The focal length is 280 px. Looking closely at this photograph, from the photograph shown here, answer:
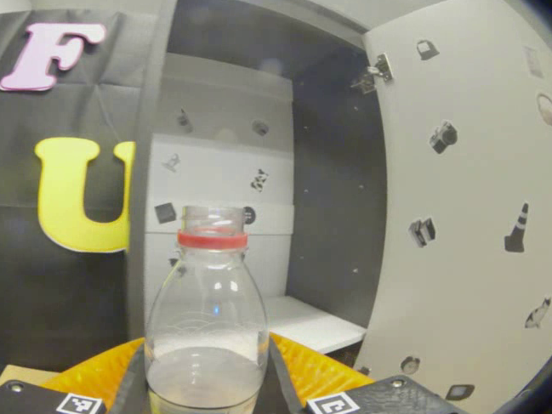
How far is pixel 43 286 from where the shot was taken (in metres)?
0.43

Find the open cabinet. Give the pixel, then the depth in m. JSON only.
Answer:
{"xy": [251, 149], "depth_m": 0.610}

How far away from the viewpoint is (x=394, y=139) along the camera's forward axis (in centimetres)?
40.1

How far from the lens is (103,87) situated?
576 mm

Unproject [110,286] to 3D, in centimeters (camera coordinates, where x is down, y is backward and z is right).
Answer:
(21.9, -52.7, -38.0)

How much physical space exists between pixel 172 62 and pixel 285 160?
38.0 centimetres

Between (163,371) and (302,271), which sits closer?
(163,371)

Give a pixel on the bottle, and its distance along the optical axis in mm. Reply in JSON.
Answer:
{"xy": [206, 337], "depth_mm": 92}

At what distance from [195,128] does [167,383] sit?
0.55 m

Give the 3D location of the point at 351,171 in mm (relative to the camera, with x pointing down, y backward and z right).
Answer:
(-75, -500, 146)

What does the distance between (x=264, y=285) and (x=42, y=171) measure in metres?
0.62

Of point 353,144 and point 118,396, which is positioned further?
point 353,144

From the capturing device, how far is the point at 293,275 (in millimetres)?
626

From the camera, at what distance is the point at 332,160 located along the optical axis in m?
0.55

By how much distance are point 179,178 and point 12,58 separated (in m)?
0.72

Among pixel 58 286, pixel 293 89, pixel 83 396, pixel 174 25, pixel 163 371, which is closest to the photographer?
pixel 83 396

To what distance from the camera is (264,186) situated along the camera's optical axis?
24.49 inches

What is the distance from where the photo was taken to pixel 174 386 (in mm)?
84

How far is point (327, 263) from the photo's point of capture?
21.11 inches
